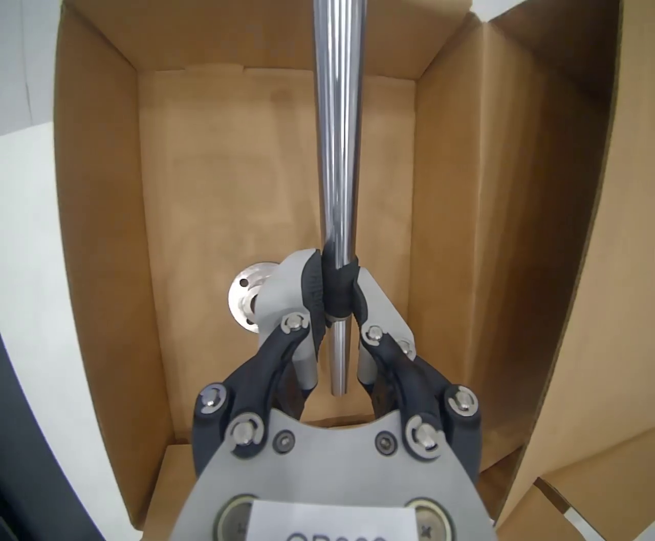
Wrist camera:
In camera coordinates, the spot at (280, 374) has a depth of 8.0cm.
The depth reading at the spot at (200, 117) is 16.4cm.
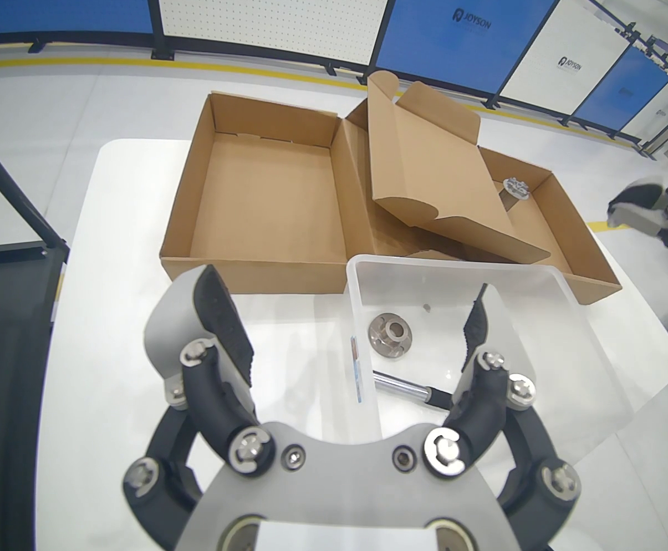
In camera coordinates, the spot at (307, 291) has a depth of 33.3cm.
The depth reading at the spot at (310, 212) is 41.5cm.
